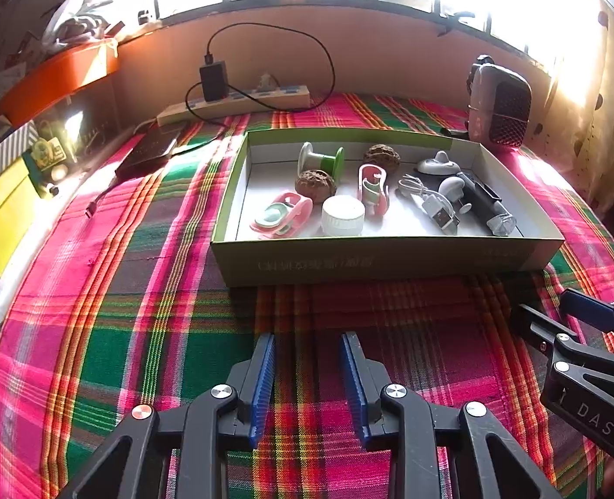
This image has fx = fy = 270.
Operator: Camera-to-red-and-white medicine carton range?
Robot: I can't spot any red-and-white medicine carton.
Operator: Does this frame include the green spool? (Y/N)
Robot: Y
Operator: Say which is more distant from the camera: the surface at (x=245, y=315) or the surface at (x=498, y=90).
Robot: the surface at (x=498, y=90)
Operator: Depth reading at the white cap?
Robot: 15.9 cm
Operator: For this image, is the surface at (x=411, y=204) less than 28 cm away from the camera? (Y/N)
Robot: Y
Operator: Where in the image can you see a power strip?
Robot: (x=237, y=102)
